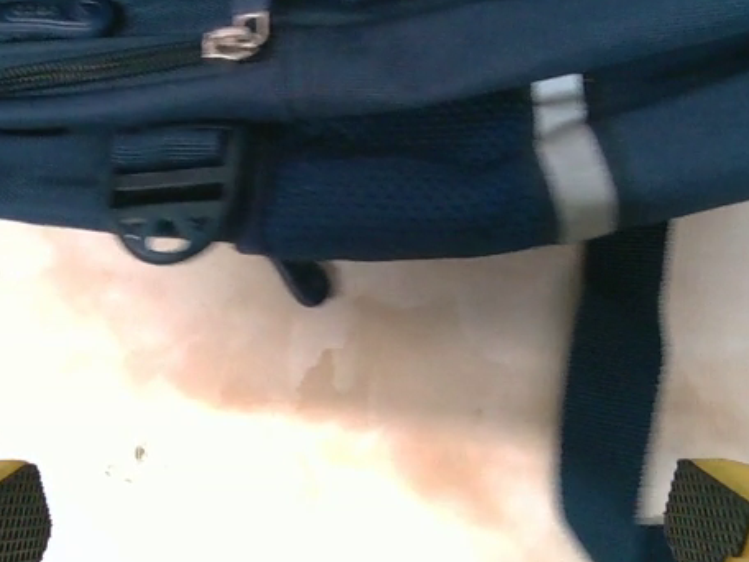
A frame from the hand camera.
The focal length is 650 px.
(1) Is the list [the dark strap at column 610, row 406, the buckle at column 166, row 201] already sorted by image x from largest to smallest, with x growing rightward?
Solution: yes
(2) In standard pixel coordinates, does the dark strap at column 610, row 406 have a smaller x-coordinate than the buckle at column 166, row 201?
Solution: no
